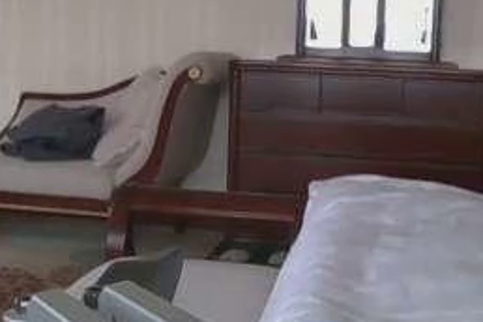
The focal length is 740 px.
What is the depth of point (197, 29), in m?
3.76
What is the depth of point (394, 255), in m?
1.15
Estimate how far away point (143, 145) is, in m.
3.06
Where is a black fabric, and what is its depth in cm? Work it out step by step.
Pixel: (57, 131)
Edges: (4, 132), (100, 132)
Apparent size = 100 - 4 = 96 px
Real size ≈ 44.1 cm
Distance = focal length * real size / apparent size = 740 * 44.1 / 96 = 339.9 cm
